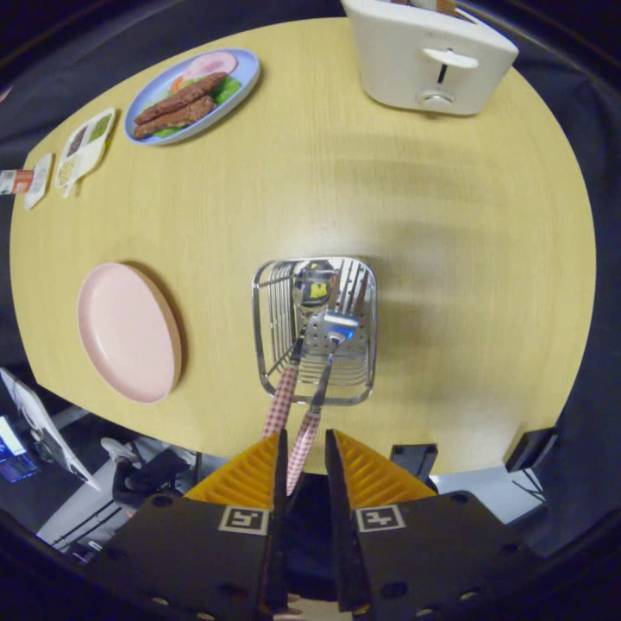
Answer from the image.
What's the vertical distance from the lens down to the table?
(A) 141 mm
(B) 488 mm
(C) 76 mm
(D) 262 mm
(D) 262 mm
